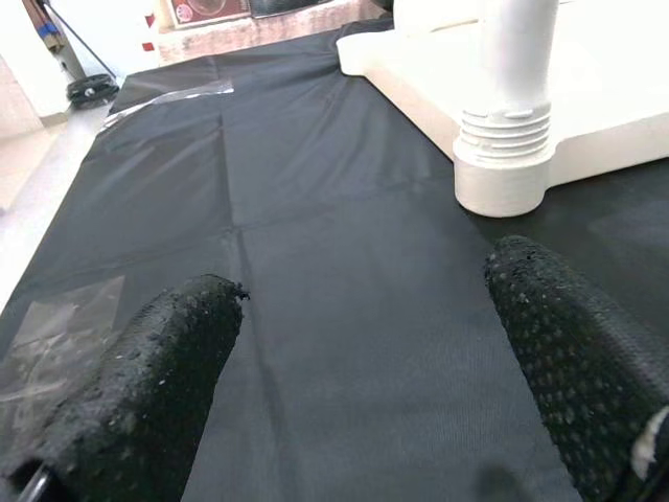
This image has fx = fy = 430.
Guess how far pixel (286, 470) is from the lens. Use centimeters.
Roughly 16.2 centimeters.
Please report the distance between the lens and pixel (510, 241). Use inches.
It's about 3.8 inches away.
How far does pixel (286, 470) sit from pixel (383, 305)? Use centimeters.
Looks like 9.1 centimeters.
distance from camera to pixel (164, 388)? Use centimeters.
Close to 6.5 centimeters.
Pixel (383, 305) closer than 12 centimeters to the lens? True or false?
False
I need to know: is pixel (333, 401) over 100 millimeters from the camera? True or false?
True
